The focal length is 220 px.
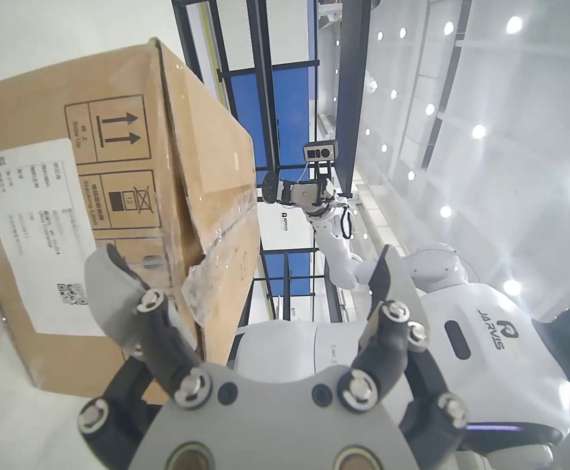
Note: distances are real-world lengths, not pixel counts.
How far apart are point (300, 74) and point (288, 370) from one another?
2.885m

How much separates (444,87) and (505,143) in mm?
1556

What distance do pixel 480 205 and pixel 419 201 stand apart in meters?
1.258

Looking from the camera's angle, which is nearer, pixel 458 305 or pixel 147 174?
pixel 147 174

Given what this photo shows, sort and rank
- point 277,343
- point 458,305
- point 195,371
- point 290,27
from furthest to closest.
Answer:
point 290,27
point 277,343
point 458,305
point 195,371

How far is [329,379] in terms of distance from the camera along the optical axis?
0.197 feet

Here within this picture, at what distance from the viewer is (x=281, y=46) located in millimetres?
2269

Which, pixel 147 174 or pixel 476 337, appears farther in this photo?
pixel 476 337

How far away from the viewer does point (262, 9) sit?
0.812m

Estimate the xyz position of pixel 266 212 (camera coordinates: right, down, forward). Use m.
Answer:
(-0.295, -0.358, 3.525)

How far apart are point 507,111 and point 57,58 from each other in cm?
492.0

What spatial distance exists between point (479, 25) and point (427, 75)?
109.5cm

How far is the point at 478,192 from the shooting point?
3.796m

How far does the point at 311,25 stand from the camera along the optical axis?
2165 millimetres

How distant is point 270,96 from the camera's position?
3.401 ft

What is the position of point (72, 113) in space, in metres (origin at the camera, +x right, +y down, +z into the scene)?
(-0.109, -0.062, 0.102)

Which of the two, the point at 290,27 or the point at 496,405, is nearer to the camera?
the point at 496,405

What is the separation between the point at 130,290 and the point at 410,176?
588.6cm

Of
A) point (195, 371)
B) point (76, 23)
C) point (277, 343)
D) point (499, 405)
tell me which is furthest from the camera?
point (277, 343)

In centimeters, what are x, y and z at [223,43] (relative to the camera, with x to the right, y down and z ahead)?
(-63.4, -197.9, 218.7)

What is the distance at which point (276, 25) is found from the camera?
2146 mm

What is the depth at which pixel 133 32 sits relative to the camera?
0.305 metres

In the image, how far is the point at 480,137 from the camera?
11.845 ft
